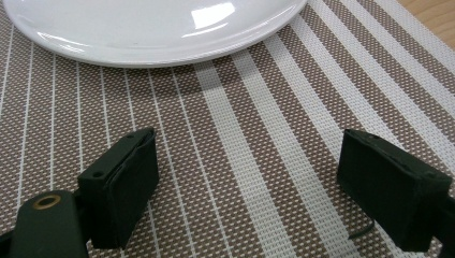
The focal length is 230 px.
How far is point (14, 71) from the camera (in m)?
0.132
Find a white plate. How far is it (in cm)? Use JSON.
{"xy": [122, 33], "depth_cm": 14.0}
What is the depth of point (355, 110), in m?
0.118
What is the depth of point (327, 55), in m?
0.137
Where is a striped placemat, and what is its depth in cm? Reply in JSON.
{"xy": [250, 112], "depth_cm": 11.8}
